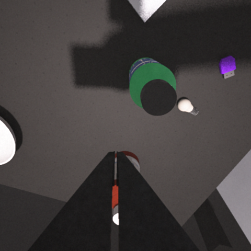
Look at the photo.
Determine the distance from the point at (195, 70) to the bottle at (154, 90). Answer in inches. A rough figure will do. The point at (195, 70) and the bottle at (154, 90) are 6 in apart.
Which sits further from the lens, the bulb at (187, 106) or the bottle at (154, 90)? Of the bottle at (154, 90) and the bulb at (187, 106), the one with the larger depth is the bulb.
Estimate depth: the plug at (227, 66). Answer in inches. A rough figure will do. The range from the camera to the plug at (227, 66) is 10 in.
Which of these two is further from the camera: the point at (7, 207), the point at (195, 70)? Seen from the camera, of the point at (7, 207) and the point at (195, 70) the further one is the point at (7, 207).
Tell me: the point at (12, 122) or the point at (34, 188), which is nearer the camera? Between the point at (12, 122) and the point at (34, 188), the lens is nearest to the point at (12, 122).
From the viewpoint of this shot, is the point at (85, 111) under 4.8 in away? Nope
